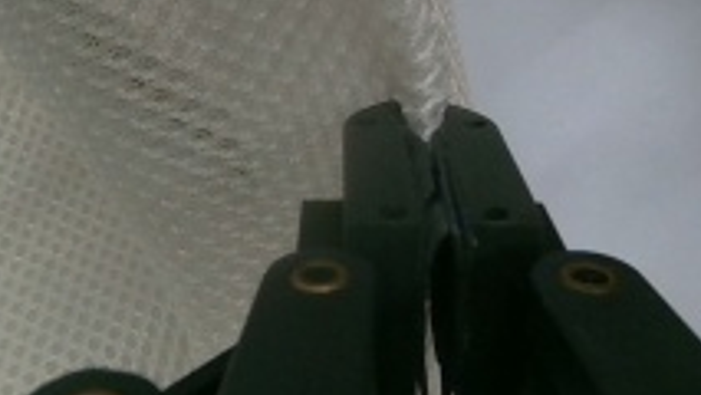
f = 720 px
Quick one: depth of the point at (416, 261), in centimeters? 8.0 cm
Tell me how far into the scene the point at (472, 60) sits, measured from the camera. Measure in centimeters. 22.4 cm
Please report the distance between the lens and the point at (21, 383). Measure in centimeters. 15.6 cm
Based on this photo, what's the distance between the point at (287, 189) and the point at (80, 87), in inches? 1.6 in
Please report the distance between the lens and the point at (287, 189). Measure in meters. 0.135 m
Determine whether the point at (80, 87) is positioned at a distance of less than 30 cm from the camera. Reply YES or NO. YES
